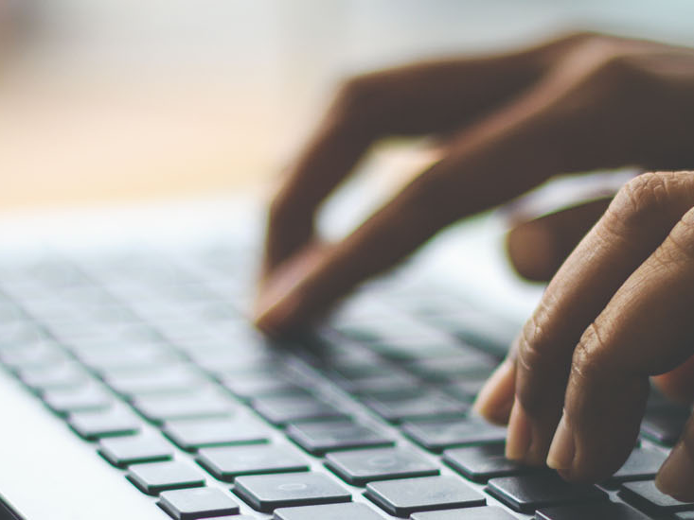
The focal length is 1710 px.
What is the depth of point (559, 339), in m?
0.241
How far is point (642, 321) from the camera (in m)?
0.227
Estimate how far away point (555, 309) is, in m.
0.242
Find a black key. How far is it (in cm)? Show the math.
Pixel: (541, 492)
Opposite edges: (489, 489), (604, 494)
Size in pixels = sqrt((604 - 489)^2 + (494 - 489)^2) = 115 px
Physical size ≈ 1.6 cm
Distance from the camera = focal length * physical size / size in pixels = 1710 * 1.6 / 115 = 23.8 cm
